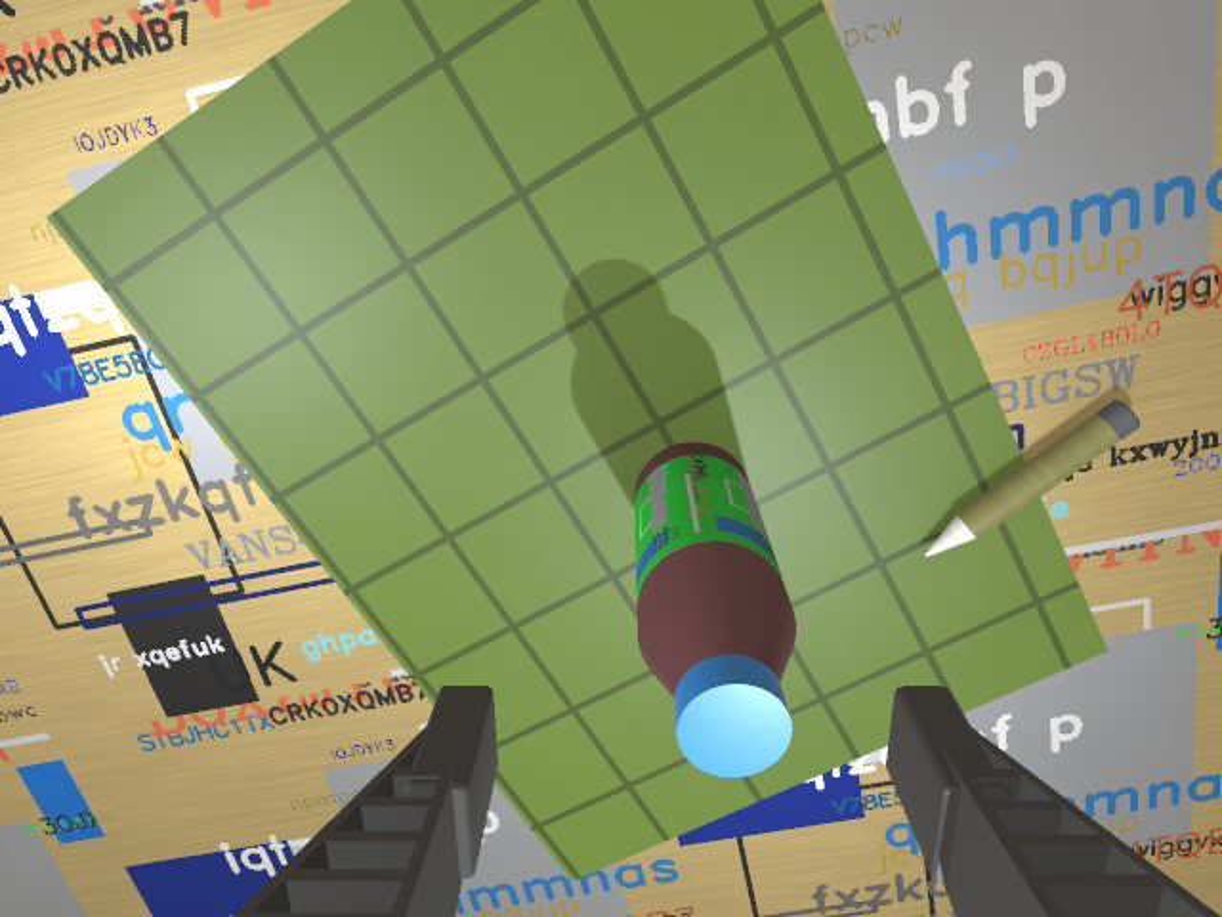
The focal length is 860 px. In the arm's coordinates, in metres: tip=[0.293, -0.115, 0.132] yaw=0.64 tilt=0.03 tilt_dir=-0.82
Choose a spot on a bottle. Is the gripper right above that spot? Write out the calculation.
Bottle: at (713, 608)
Going straight down, the gripper lands at: (652, 368)
Error right in the picture ≈ 0.013 m
Error up in the picture ≈ -0.037 m
Picture right, in the arm's axes = (cos(yaw), sin(yaw)) = (cos(0.64), sin(0.64)) = (0.802, 0.597)
Picture up, in the arm's axes = (-sin(yaw), cos(yaw)) = (-0.597, 0.802)
Move = error right × picture right + error up × picture up = 0.013 × (0.802, 0.597) + (-0.037) × (-0.597, 0.802) = (0.033, -0.022) m
Target = tip + move = (0.293, -0.115) + (0.033, -0.022) = (0.326, -0.137) m
Length of the move = √(0.033² + (-0.022)²) = 0.040 m
Lined up (within 0.02 m)? 0.040 ≥ 0.02, so no
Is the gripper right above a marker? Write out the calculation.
Marker: at (1039, 476)
Going straight down, the gripper lands at: (652, 368)
Error right in the picture ≈ 0.155 m
Error up in the picture ≈ -0.043 m
Picture right, in the arm's axes = (cos(yaw), sin(yaw)) = (cos(0.64), sin(0.64)) = (0.802, 0.597)
Picture up, in the arm's axes = (-sin(yaw), cos(yaw)) = (-0.597, 0.802)
Move = error right × picture right + error up × picture up = 0.155 × (0.802, 0.597) + (-0.043) × (-0.597, 0.802) = (0.150, 0.058) m
Target = tip + move = (0.293, -0.115) + (0.150, 0.058) = (0.443, -0.057) m
Length of the move = √(0.150² + 0.058²) = 0.161 m
Lined up (within 0.02 m)? 0.161 ≥ 0.02, so no
